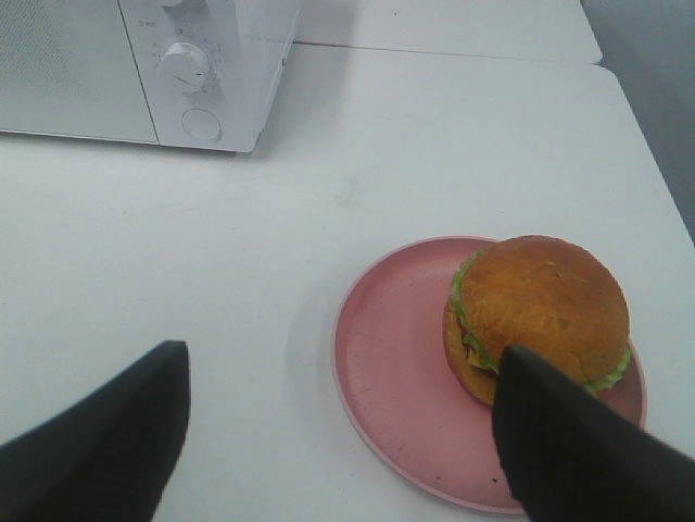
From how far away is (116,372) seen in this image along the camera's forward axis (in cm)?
38.6

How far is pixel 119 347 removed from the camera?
15.72 inches

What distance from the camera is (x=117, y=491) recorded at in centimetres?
8.1

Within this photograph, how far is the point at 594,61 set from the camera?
0.670 metres

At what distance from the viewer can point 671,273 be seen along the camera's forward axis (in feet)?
1.513

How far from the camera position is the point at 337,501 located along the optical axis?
0.334 m

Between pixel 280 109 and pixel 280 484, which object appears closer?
pixel 280 484

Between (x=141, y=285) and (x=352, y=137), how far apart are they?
0.254m

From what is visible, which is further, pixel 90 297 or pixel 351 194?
pixel 351 194

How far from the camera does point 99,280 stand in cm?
43.9

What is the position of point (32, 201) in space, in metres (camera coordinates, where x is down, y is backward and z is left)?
(-0.035, -0.494, 0.285)

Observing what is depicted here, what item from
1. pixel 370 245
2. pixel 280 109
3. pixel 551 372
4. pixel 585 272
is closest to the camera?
pixel 551 372

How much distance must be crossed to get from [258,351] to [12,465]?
33.0 centimetres

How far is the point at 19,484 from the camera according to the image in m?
0.070

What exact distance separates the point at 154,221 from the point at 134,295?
0.079 m

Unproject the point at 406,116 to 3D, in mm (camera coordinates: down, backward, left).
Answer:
(-133, -587, -63)

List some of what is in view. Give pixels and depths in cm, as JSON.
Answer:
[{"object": "burger", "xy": [540, 317], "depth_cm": 30.6}, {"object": "pink plate", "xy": [390, 358], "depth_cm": 39.6}, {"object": "white worktop", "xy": [217, 251], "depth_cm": 45.9}]

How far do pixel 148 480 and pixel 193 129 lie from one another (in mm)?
449
